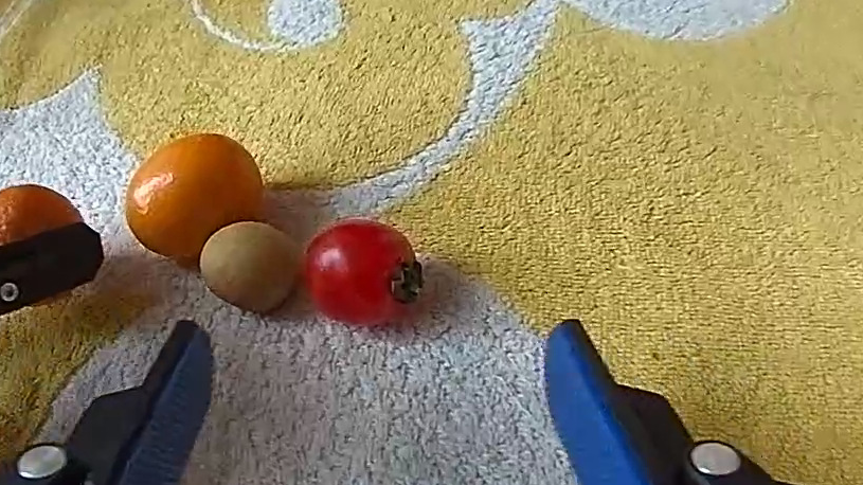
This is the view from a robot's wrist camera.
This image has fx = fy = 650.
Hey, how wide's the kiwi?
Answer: 28 mm
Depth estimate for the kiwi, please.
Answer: 176 mm
